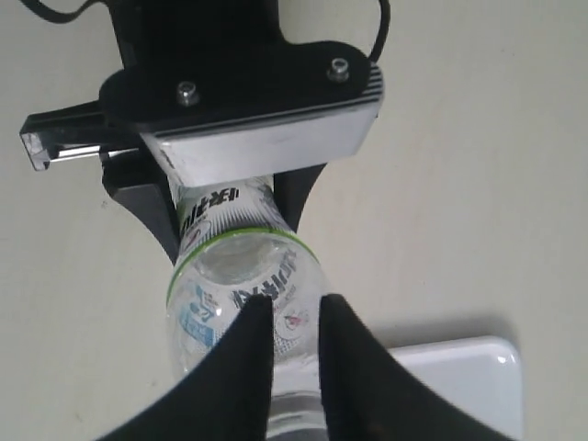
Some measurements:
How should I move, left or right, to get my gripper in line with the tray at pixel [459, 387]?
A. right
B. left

A

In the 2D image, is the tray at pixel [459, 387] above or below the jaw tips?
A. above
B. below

B

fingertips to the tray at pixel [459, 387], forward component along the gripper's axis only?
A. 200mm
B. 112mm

A

